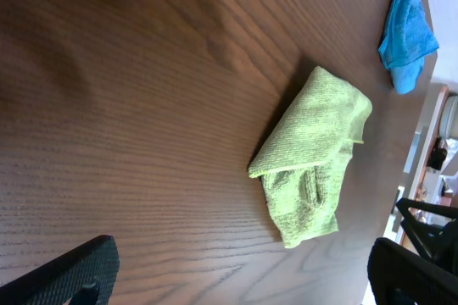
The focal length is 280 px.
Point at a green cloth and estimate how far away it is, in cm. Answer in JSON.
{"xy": [299, 163], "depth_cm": 27.7}
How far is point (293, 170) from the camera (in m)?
0.291
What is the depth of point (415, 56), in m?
0.455
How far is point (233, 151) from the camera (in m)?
0.242
